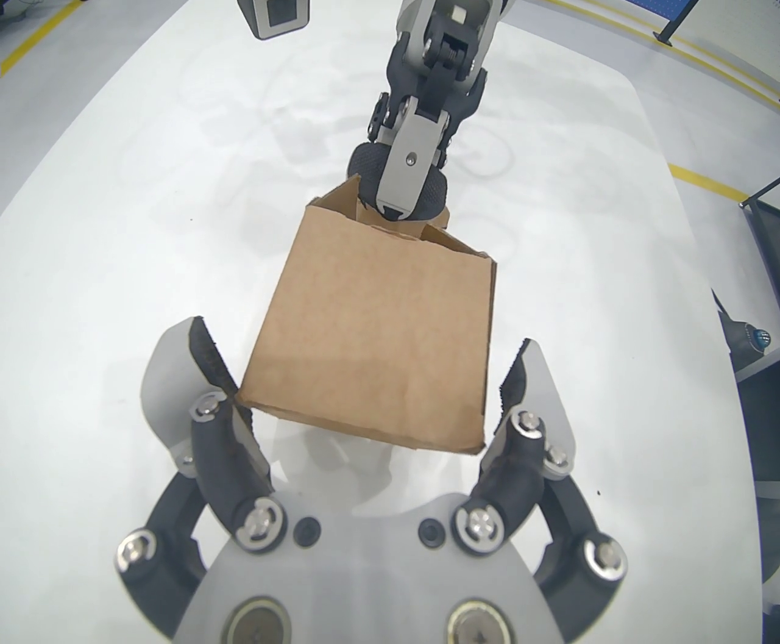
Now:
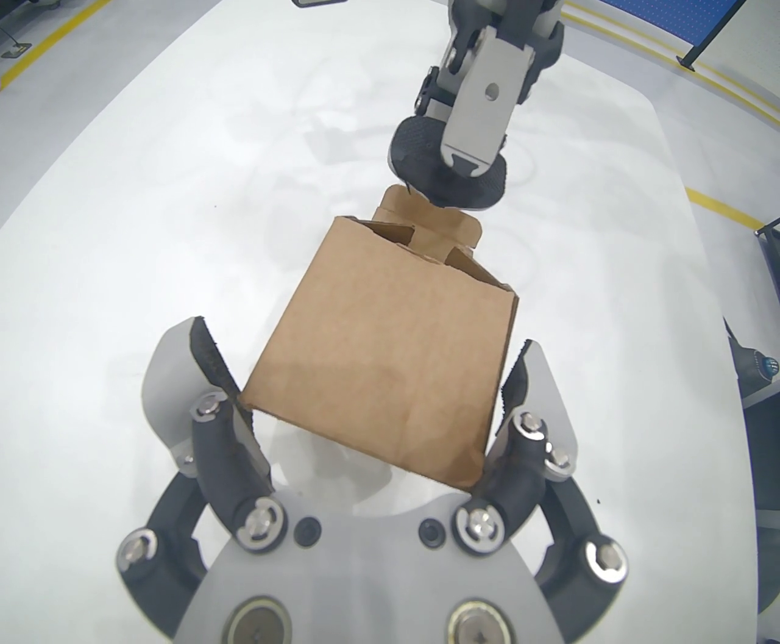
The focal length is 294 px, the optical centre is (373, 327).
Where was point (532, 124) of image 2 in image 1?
[506, 109]
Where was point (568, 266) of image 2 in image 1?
[552, 252]
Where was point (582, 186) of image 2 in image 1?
[562, 170]
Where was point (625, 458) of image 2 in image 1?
[618, 442]
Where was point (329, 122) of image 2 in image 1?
[301, 118]
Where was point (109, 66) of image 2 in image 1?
[80, 74]
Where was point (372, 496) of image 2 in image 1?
[365, 499]
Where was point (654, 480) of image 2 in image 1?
[648, 462]
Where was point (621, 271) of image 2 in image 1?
[606, 254]
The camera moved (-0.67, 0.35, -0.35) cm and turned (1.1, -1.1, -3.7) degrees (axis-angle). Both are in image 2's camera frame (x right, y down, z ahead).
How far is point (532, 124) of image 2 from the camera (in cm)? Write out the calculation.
Same point in image 1: (506, 109)
Lens distortion: too large to triangulate
Depth ≈ 30.8 cm
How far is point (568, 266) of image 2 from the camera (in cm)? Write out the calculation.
Same point in image 1: (552, 252)
Lens distortion: small
Corrected for the turn = (552, 252) rotated by (-1.1, 1.1, 3.7) degrees = (563, 269)
Shift in x = 563 - 568 = -5 px, too small to triangulate
Depth ≈ 24.0 cm
